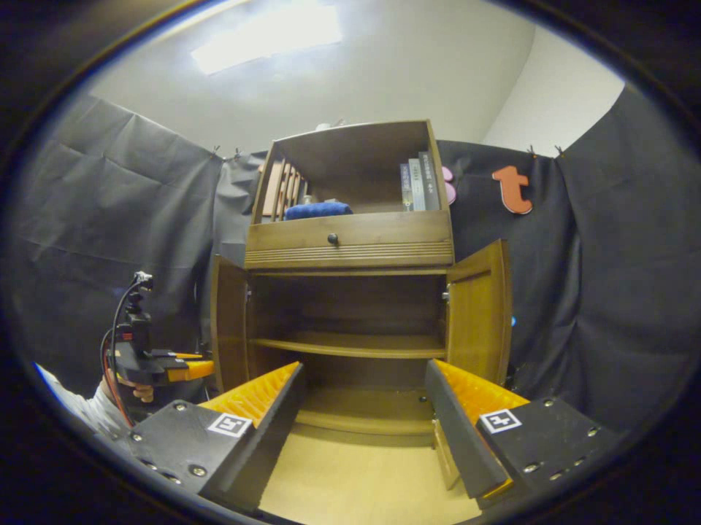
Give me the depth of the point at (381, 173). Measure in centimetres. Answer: ~99.4 centimetres
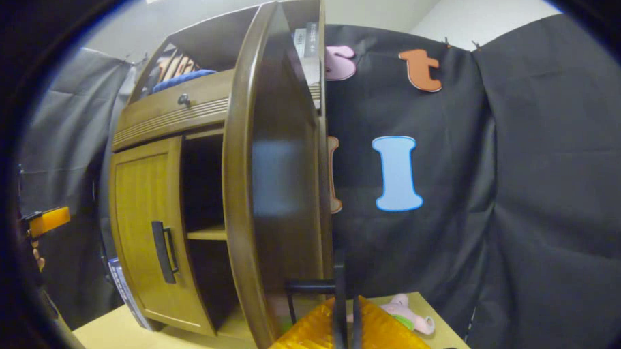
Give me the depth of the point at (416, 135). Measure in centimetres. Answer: ~75.8 centimetres
